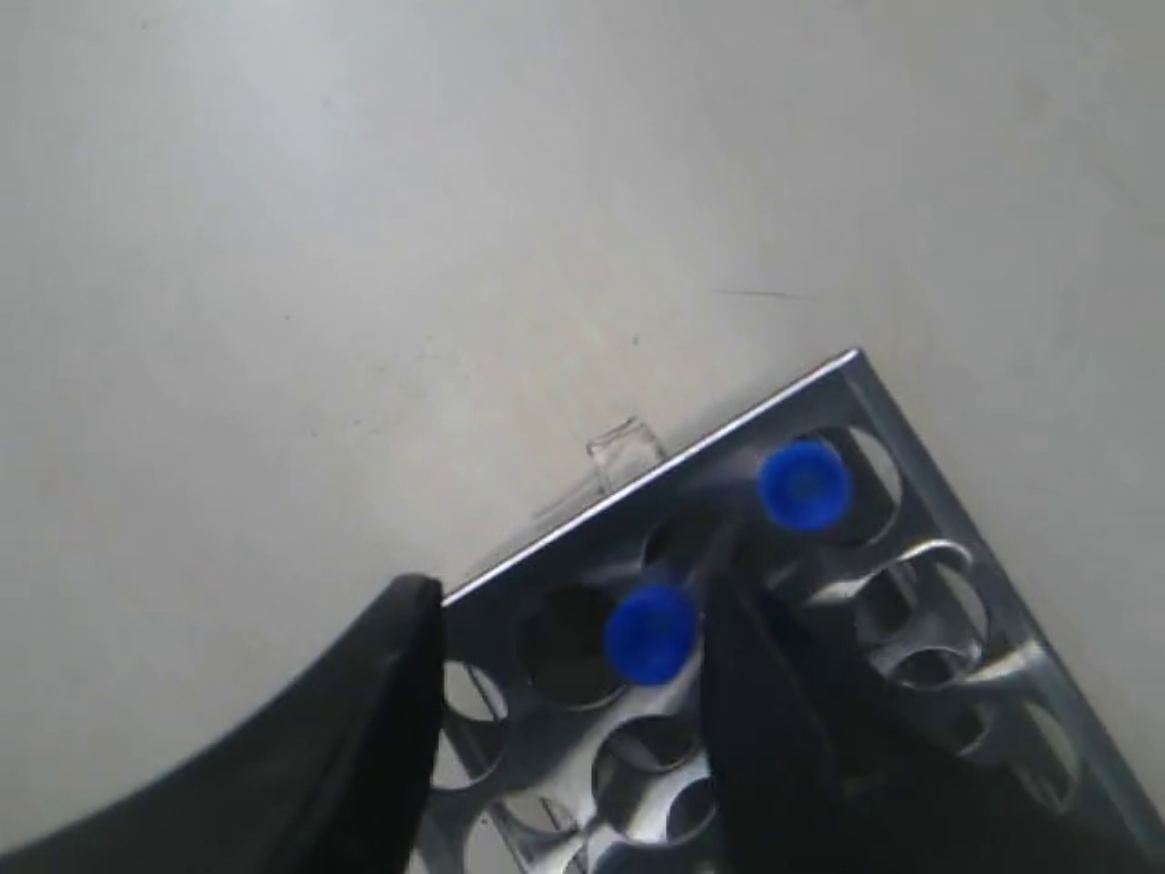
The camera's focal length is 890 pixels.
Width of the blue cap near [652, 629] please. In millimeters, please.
I'd say 14 mm.

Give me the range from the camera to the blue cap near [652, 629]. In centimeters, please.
The camera is 12.2 cm from the blue cap near [652, 629].

